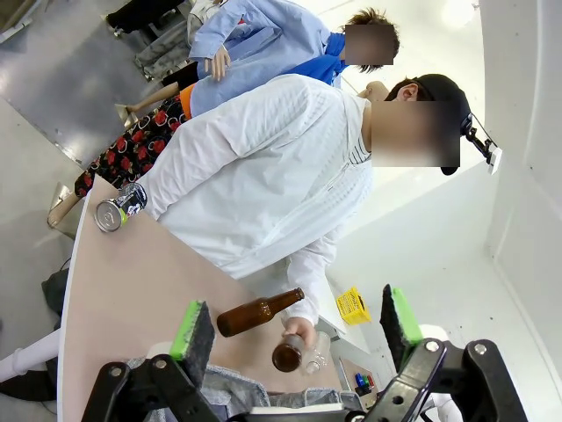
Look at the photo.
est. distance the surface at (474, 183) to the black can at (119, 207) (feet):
9.3
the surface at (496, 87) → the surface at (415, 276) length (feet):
7.7
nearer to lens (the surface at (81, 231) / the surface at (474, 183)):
surface at (81, 231)
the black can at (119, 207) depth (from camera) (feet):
1.5
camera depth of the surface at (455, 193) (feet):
8.3
